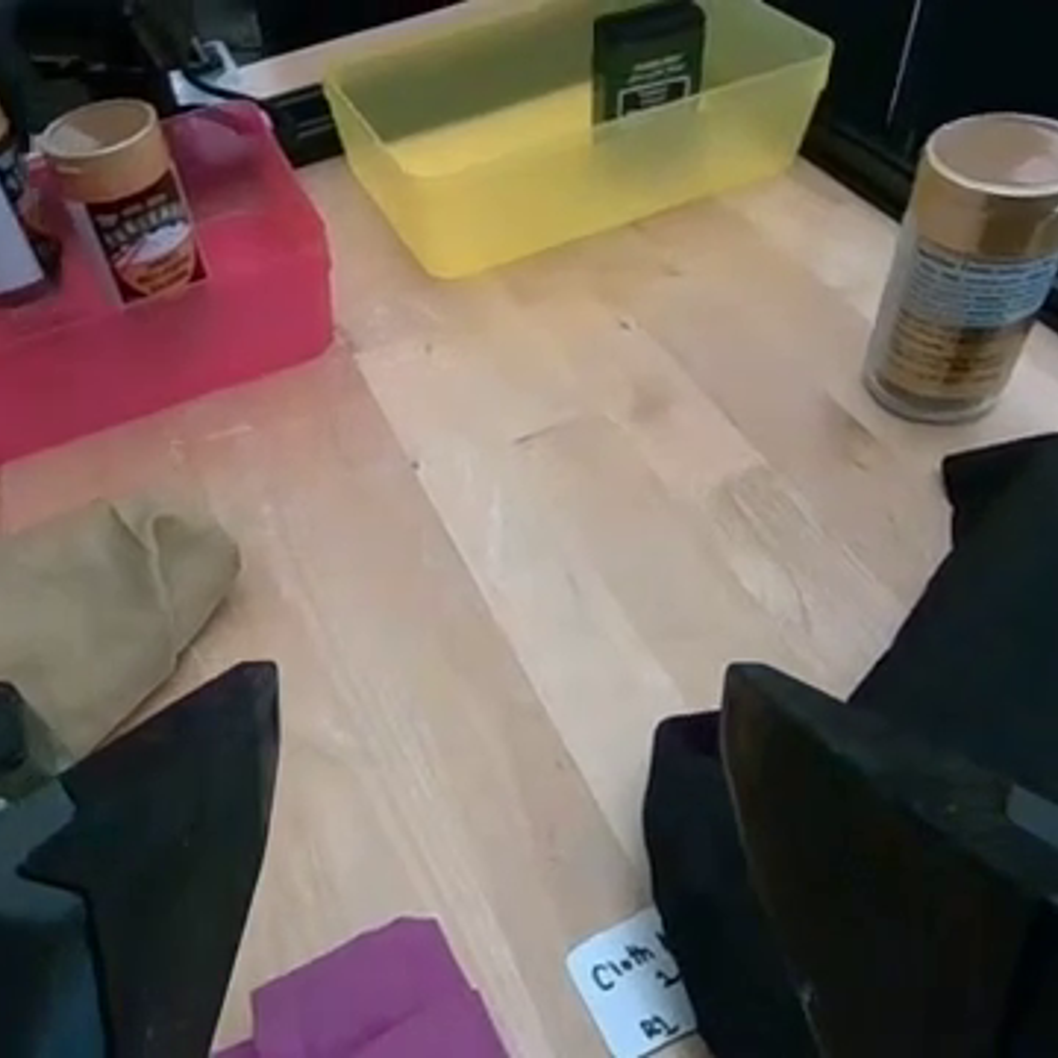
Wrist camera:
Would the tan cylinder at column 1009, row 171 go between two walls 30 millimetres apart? No.
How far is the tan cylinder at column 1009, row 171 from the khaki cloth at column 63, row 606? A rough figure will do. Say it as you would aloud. Three hundred eighty-eight millimetres.
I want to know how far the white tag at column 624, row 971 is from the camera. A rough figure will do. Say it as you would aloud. Two hundred eighty-seven millimetres.
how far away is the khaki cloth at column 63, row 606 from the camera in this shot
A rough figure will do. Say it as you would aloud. Three hundred sixty-six millimetres.
